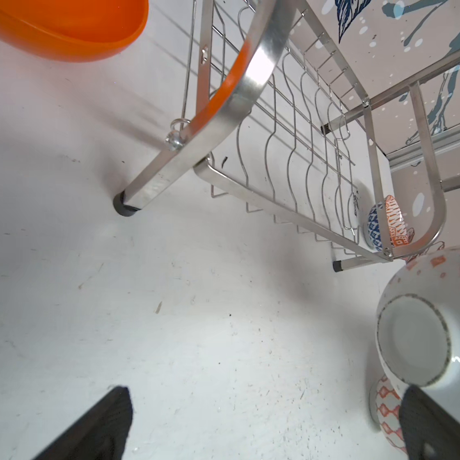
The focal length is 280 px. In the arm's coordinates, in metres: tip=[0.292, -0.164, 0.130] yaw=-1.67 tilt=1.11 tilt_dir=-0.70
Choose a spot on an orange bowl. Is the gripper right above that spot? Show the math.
Orange bowl: at (31, 24)
Going straight down, the gripper lands at: (112, 382)
Offset right in the image ≈ -0.084 m
Offset up in the image ≈ 0.141 m
Image right, in the arm's axes = (cos(yaw), sin(yaw)) = (cos(-1.67), sin(-1.67)) = (-0.099, -0.995)
Image up, in the arm's axes = (-sin(yaw), cos(yaw)) = (0.995, -0.099)
Move = offset right × image right + offset up × image up = -0.084 × (-0.099, -0.995) + 0.141 × (0.995, -0.099) = (0.149, 0.070) m
Goal = tip + move = (0.292, -0.164) + (0.149, 0.070) = (0.441, -0.094) m
Distance to move = √(0.149² + 0.070²) = 0.165 m
Lined up (within 0.02 m)? 0.165 ≥ 0.02, so no
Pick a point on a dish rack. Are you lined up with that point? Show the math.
Dish rack: at (291, 98)
Going straight down, the gripper lands at: (112, 382)
Offset right in the image ≈ 0.190 m
Offset up in the image ≈ 0.352 m
Image right, in the arm's axes = (cos(yaw), sin(yaw)) = (cos(-1.67), sin(-1.67)) = (-0.099, -0.995)
Image up, in the arm's axes = (-sin(yaw), cos(yaw)) = (0.995, -0.099)
Move = offset right × image right + offset up × image up = 0.190 × (-0.099, -0.995) + 0.352 × (0.995, -0.099) = (0.331, -0.224) m
Goal = tip + move = (0.292, -0.164) + (0.331, -0.224) = (0.623, -0.388) m
Distance to move = √(0.331² + (-0.224)²) = 0.400 m
Lined up (within 0.02 m)? 0.400 ≥ 0.02, so no
